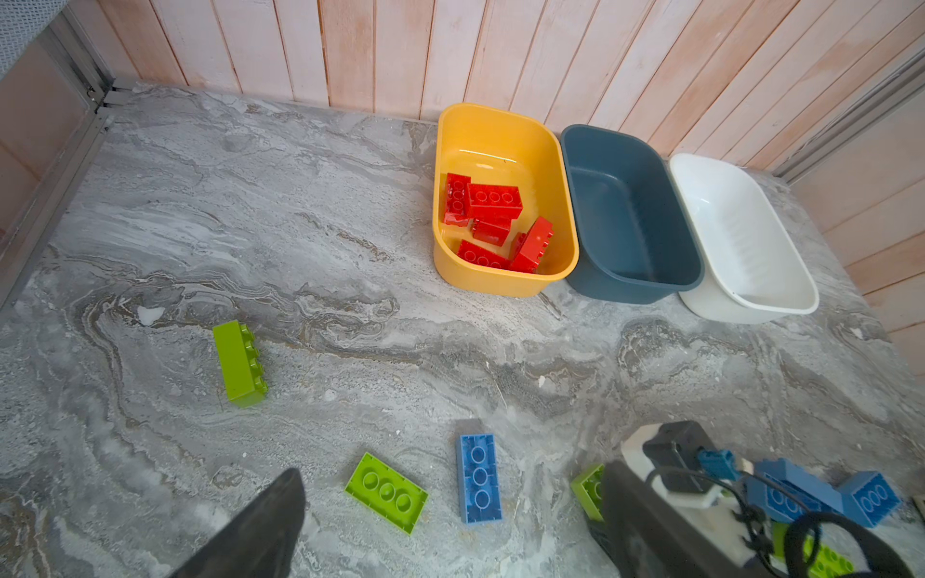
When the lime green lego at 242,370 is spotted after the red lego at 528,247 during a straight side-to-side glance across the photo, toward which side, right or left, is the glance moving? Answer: Left
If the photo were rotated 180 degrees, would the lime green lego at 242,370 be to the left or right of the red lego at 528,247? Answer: Right
